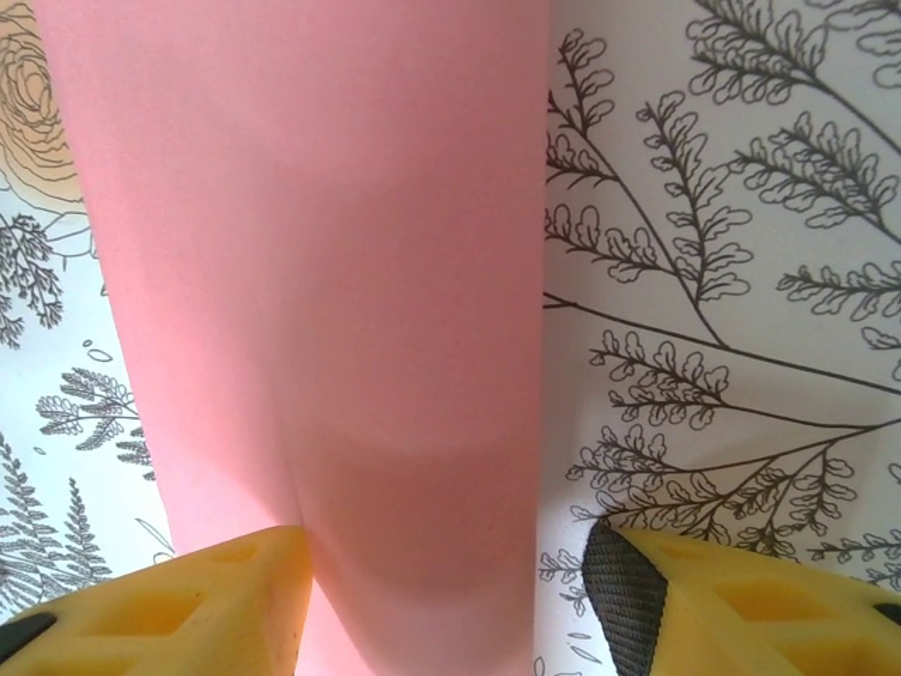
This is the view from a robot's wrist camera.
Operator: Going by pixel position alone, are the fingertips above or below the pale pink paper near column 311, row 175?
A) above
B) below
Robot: B) below
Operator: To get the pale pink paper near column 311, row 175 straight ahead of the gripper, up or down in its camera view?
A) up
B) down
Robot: A) up
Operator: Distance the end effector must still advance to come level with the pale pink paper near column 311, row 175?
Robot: 0.009 meters
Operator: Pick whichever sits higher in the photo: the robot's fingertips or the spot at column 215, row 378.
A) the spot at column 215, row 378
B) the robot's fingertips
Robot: A) the spot at column 215, row 378
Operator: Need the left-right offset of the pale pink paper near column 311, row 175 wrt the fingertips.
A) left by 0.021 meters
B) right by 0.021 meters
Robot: A) left by 0.021 meters
